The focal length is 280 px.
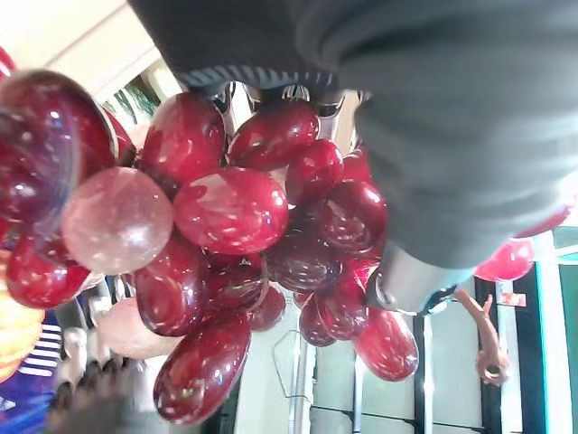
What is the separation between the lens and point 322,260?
0.311 ft

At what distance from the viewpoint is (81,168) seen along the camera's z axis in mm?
80

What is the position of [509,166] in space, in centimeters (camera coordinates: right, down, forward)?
(3.4, -1.1, 4.5)

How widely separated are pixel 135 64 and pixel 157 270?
325 mm

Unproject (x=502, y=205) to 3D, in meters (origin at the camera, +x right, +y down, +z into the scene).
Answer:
(0.037, -0.005, 0.050)

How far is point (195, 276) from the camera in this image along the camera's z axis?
0.09 meters

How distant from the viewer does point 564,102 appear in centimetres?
3.8

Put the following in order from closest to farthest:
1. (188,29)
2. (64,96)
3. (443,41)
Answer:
1. (443,41)
2. (188,29)
3. (64,96)

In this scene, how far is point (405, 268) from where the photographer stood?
0.240 ft

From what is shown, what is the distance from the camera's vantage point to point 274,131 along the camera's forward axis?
9.4 cm

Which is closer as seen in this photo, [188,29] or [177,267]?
[188,29]

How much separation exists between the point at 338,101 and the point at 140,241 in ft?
0.27

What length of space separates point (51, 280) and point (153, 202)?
4.9cm

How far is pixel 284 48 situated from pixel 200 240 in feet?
0.17

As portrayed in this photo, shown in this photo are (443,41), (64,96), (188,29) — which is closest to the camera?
(443,41)

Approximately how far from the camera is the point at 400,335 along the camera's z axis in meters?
0.10

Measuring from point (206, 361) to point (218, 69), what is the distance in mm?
82

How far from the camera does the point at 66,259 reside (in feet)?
0.29

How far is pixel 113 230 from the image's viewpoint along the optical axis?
0.243 feet

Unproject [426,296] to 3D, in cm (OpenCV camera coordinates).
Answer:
(3.6, 1.7, 7.8)

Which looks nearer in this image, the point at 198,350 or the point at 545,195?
the point at 545,195

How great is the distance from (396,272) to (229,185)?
5.1cm

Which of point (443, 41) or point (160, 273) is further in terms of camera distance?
point (160, 273)
